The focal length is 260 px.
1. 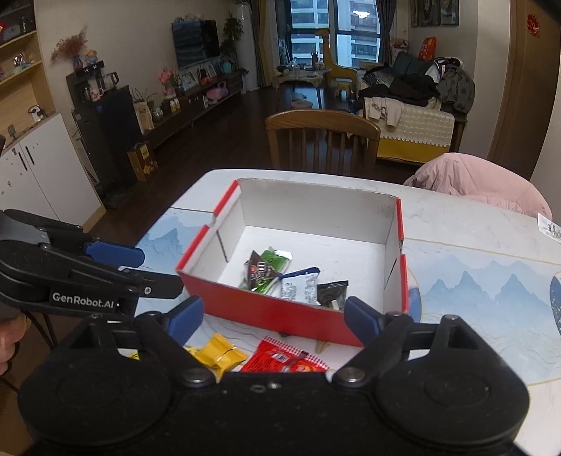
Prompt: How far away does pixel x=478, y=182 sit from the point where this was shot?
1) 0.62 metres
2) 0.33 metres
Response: 1

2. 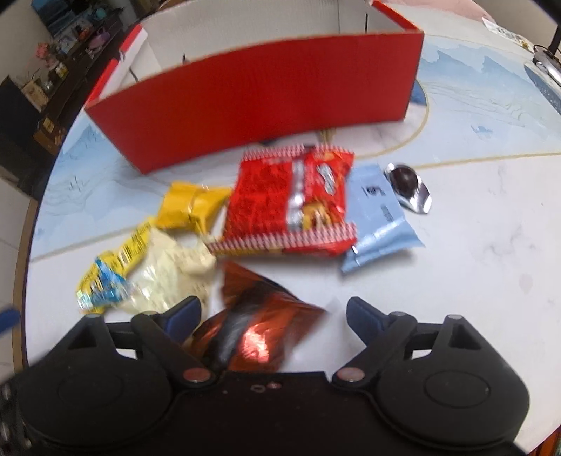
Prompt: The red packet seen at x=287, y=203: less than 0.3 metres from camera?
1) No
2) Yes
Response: 2

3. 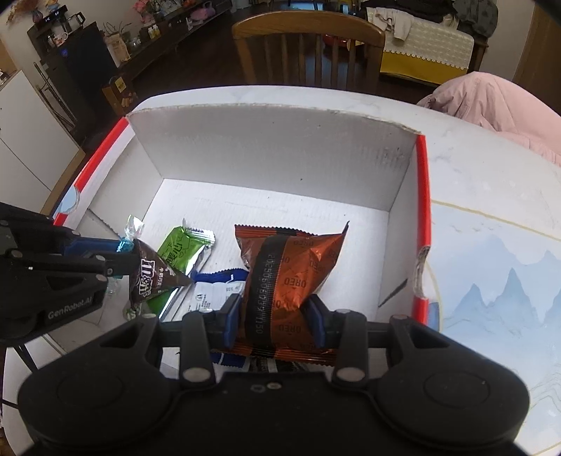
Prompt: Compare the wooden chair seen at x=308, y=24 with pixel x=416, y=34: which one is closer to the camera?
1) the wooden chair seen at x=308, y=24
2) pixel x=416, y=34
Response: 1

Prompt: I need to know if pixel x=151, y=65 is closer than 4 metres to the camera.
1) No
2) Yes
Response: 2

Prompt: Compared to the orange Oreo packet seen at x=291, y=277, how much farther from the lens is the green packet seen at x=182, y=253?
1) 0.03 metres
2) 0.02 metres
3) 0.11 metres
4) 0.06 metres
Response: 3

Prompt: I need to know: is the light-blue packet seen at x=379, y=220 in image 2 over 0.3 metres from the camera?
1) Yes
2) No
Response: 2

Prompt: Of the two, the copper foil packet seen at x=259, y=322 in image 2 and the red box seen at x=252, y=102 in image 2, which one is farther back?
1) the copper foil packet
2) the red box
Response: 2

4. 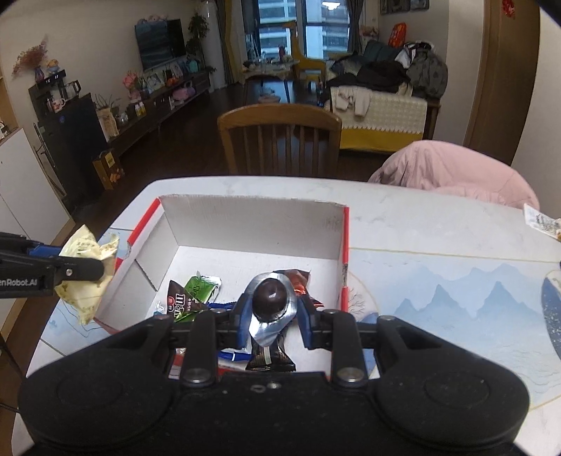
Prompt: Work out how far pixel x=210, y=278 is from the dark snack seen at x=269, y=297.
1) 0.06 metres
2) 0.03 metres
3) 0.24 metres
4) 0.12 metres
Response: 3

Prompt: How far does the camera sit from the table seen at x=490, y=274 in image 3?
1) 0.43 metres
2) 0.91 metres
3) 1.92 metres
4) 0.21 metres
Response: 4

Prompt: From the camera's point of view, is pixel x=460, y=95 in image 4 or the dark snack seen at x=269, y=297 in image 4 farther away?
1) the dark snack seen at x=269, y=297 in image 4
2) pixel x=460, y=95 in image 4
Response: 2

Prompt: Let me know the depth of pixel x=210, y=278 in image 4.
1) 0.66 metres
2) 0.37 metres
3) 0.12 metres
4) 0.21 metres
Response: 2

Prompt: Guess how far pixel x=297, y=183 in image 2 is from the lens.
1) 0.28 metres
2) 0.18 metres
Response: 2

